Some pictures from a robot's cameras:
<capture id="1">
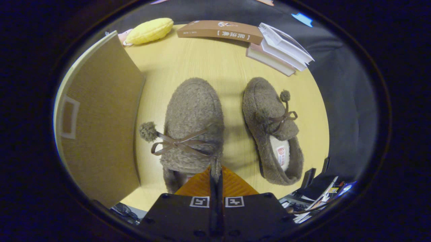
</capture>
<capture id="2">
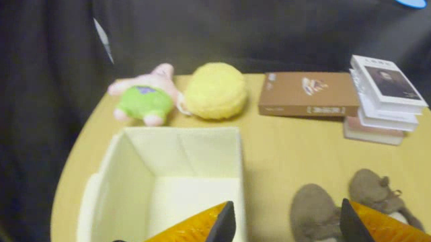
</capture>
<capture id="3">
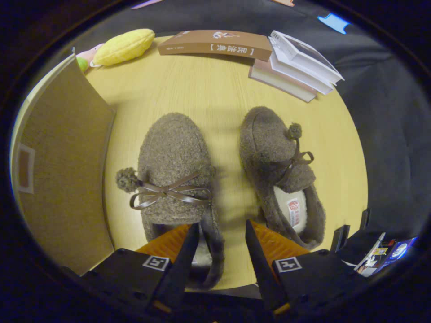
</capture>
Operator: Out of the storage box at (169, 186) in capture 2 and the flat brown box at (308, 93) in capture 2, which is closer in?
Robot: the storage box
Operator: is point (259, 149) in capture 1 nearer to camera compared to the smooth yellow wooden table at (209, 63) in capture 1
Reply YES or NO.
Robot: YES
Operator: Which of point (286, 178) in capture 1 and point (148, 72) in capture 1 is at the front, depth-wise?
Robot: point (286, 178) in capture 1
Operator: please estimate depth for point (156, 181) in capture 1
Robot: 15.6 centimeters
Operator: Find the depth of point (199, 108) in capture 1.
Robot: 13.9 centimeters
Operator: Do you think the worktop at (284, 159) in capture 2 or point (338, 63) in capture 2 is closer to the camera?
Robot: the worktop at (284, 159) in capture 2
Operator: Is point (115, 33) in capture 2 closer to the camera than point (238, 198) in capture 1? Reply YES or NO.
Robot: NO
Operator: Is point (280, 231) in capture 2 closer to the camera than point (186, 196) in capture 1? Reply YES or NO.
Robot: NO
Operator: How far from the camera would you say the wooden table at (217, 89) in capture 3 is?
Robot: 24.8 centimeters
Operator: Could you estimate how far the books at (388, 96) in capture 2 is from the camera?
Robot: 41.5 centimeters
